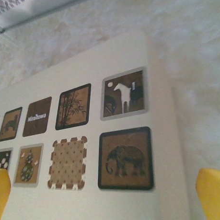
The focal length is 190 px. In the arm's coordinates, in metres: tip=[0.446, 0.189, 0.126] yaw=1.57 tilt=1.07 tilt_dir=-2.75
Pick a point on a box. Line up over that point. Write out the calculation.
Box: at (92, 201)
Spot straight below the gripper: (131, 183)
Gap right in the image ~ -0.030 m
Gap up in the image ~ -0.009 m
Image right, in the arm's axes = (cos(yaw), sin(yaw)) = (cos(1.57), sin(1.57)) = (0.001, 1.000)
Image up, in the arm's axes = (-sin(yaw), cos(yaw)) = (-1.000, 0.001)
Move = gap right * image right + gap up * image up = -0.030 * (0.001, 1.000) + (-0.009) * (-1.000, 0.001) = (0.009, -0.030) m
Target = tip + move = (0.446, 0.189) + (0.009, -0.030) = (0.455, 0.159) m
Distance to move = sqrt(0.009**2 + (-0.030)**2) = 0.031 m
Lined up already (within 0.02 m)? 0.031 >= 0.02, so no
